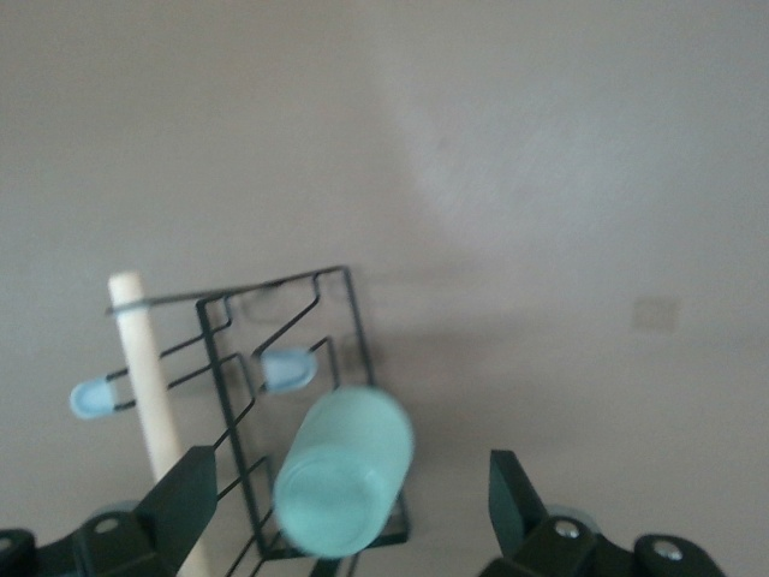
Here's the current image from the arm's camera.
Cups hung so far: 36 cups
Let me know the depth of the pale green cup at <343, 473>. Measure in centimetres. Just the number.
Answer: 21.9
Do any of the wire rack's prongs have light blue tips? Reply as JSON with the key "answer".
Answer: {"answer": "yes"}
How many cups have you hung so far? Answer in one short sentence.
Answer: I have hung 36 cups so far.
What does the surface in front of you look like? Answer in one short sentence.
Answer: It is a plain, pale greyish surface.
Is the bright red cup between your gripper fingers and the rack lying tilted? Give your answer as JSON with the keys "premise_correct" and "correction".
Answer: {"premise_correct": false, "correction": "The cup is pale green, not bright red."}
